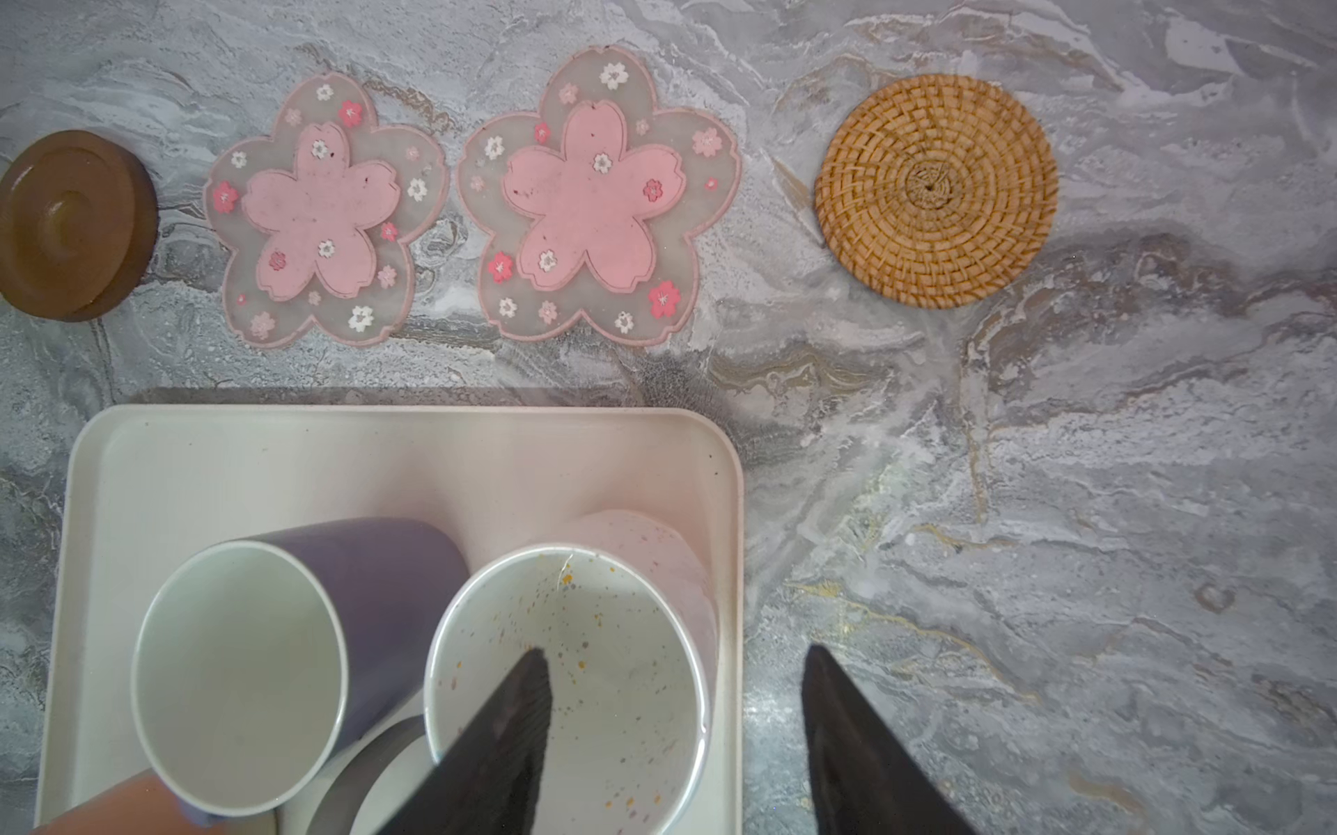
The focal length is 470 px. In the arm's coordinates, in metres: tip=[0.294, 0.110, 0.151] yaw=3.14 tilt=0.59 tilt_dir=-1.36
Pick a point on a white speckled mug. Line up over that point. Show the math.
White speckled mug: at (601, 595)
Where the gripper would land: (689, 604)
Offset right in the picture ≈ -0.051 m
Offset up in the picture ≈ -0.020 m
Picture right, in the arm's axes = (cos(yaw), sin(yaw)) = (cos(3.14), sin(3.14)) = (-1.000, 0.002)
Picture up, in the arm's axes = (-sin(yaw), cos(yaw)) = (-0.002, -1.000)
Move = offset right × picture right + offset up × picture up = -0.051 × (-1.000, 0.002) + (-0.020) × (-0.002, -1.000) = (0.051, 0.020) m
New position = tip + move = (0.294, 0.110) + (0.051, 0.020) = (0.345, 0.130) m
Length of the move = √(0.051² + 0.020²) = 0.055 m
Already lined up (within 0.02 m)? 0.055 ≥ 0.02, so no
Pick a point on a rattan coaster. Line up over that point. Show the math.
Rattan coaster: at (940, 172)
Where the gripper would land: (689, 604)
Offset right in the picture ≈ 0.116 m
Offset up in the picture ≈ 0.169 m
Picture right, in the arm's axes = (cos(yaw), sin(yaw)) = (cos(3.14), sin(3.14)) = (-1.000, 0.002)
Picture up, in the arm's axes = (-sin(yaw), cos(yaw)) = (-0.002, -1.000)
Move = offset right × picture right + offset up × picture up = 0.116 × (-1.000, 0.002) + 0.169 × (-0.002, -1.000) = (-0.116, -0.169) m
New position = tip + move = (0.294, 0.110) + (-0.116, -0.169) = (0.178, -0.059) m
Length of the move = √((-0.116)² + (-0.169)²) = 0.205 m
Already lined up (within 0.02 m)? 0.205 ≥ 0.02, so no
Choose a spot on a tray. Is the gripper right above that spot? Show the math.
Tray: at (183, 476)
Where the gripper would land: (689, 604)
Offset right in the picture ≈ -0.299 m
Offset up in the picture ≈ 0.035 m
Picture right, in the arm's axes = (cos(yaw), sin(yaw)) = (cos(3.14), sin(3.14)) = (-1.000, 0.002)
Picture up, in the arm's axes = (-sin(yaw), cos(yaw)) = (-0.002, -1.000)
Move = offset right × picture right + offset up × picture up = -0.299 × (-1.000, 0.002) + 0.035 × (-0.002, -1.000) = (0.299, -0.036) m
New position = tip + move = (0.294, 0.110) + (0.299, -0.036) = (0.593, 0.074) m
Length of the move = √(0.299² + (-0.036)²) = 0.301 m
Lined up (within 0.02 m)? 0.301 ≥ 0.02, so no
